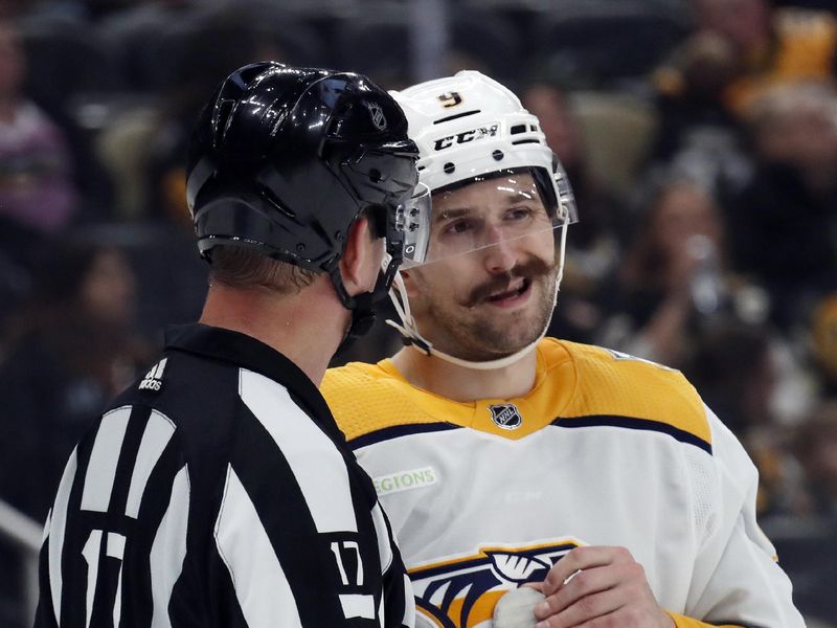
Between the black hockey helmet located at (x=299, y=166) and the clear visor located at (x=487, y=215), the object deeper in the scene is the clear visor.
The black hockey helmet located at (x=299, y=166) measures 0.20 m across.
As far as I can tell, the helmet chin strap located at (x=428, y=346) is 2.18 m from the camera.
